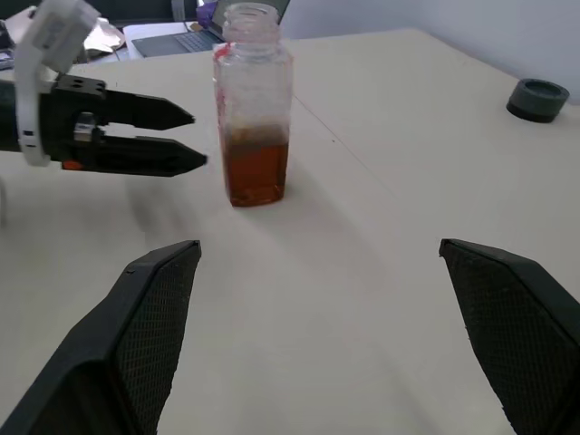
Query: Depth comparison between the spot at x=77, y=103 and the spot at x=323, y=199: which is farther?
A. the spot at x=77, y=103
B. the spot at x=323, y=199
Result: B
Query: How far does the bottle located at x=252, y=127 lie from the point of view of this shot?
A. 23.5 inches
B. 10.9 inches
C. 5.0 inches
D. 2.3 inches
Result: B
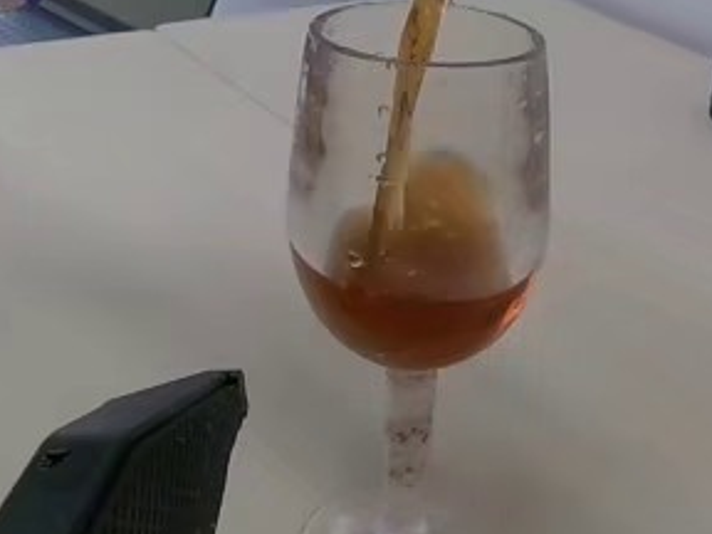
Query: Depth comparison between the spot at x=352, y=530 and the spot at x=186, y=490: which is farther?
A. the spot at x=352, y=530
B. the spot at x=186, y=490
Result: A
Query: How far does the drink located at x=416, y=307 lie from the point of view of this shot?
A. 6.4 inches
B. 9.4 inches
Result: B
